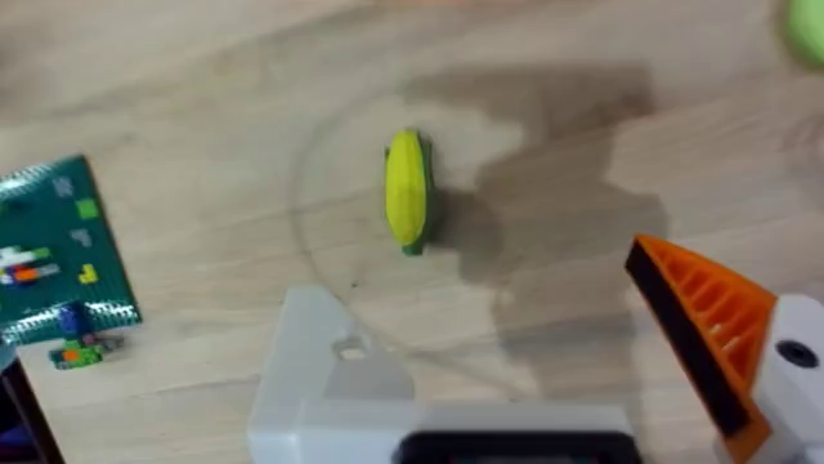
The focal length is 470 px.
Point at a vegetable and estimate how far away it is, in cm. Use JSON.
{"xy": [406, 190], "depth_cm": 33.4}
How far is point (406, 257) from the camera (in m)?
0.380
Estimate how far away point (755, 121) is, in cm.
31.5
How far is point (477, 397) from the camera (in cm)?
39.2
